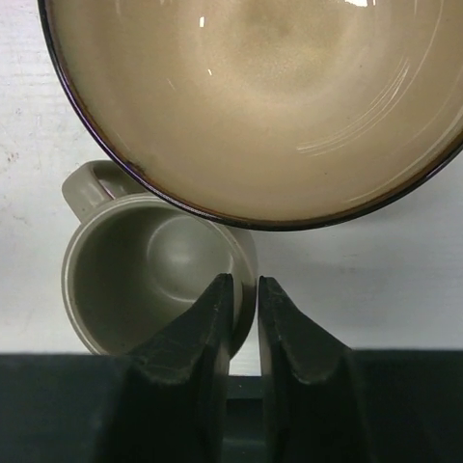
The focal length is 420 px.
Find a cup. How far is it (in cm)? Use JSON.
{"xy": [147, 255], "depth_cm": 17.0}
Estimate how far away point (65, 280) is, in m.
0.141
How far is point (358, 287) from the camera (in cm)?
18.7
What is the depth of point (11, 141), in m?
0.187
